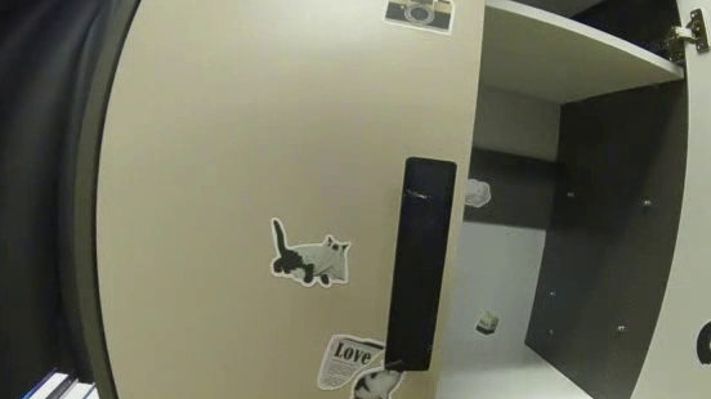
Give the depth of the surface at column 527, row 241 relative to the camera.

Approx. 55.3 centimeters.

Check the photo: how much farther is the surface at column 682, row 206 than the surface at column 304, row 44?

Approx. 4.8 centimeters.

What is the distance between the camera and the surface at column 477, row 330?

Approx. 54.9 centimeters.

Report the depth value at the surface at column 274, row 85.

Approx. 24.9 centimeters.

